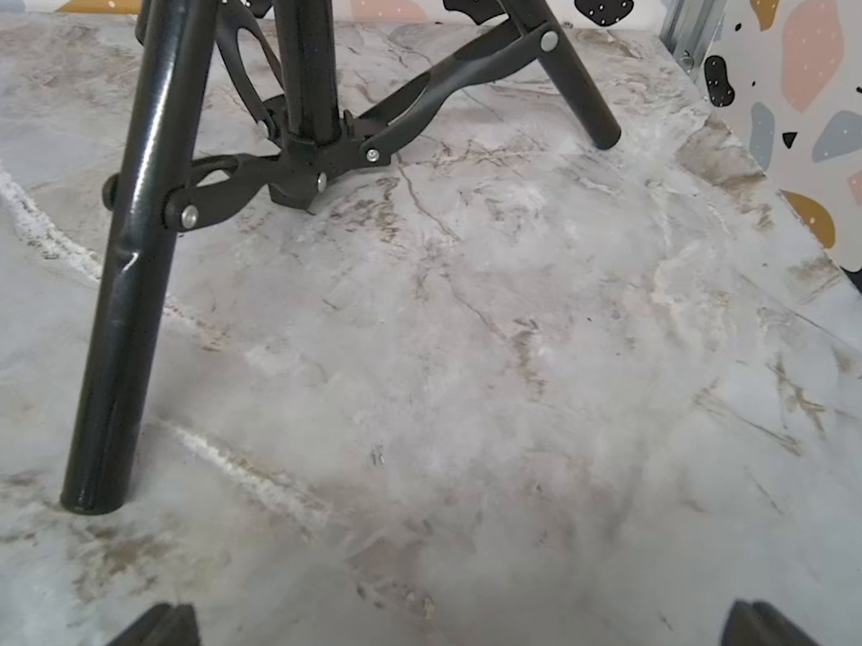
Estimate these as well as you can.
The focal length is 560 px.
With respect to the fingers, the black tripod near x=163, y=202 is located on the left.
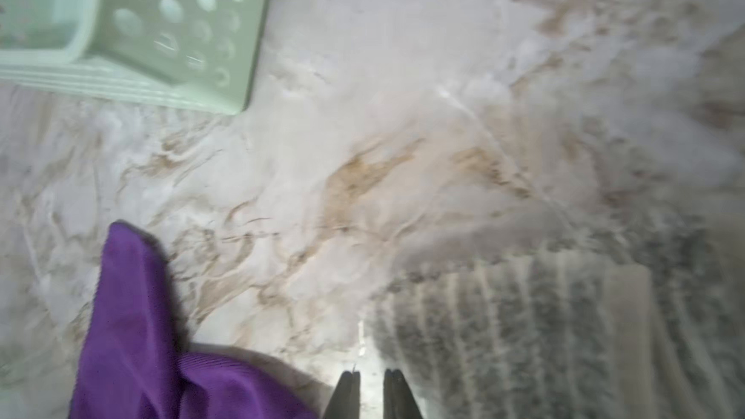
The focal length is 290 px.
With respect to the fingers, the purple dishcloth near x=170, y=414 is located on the left.
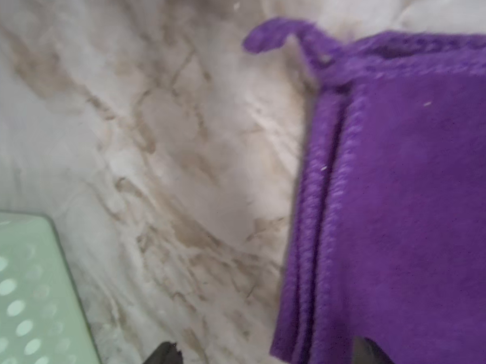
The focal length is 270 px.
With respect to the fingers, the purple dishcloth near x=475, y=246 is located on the right.
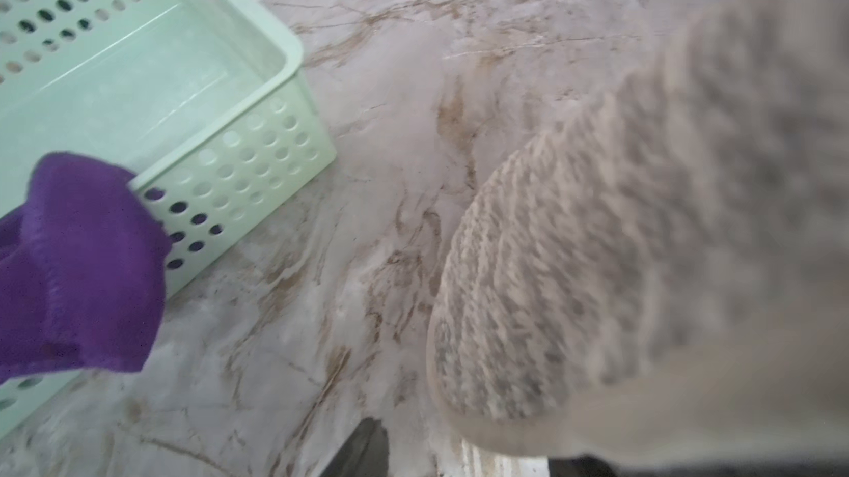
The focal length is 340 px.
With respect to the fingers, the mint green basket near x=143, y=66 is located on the left.
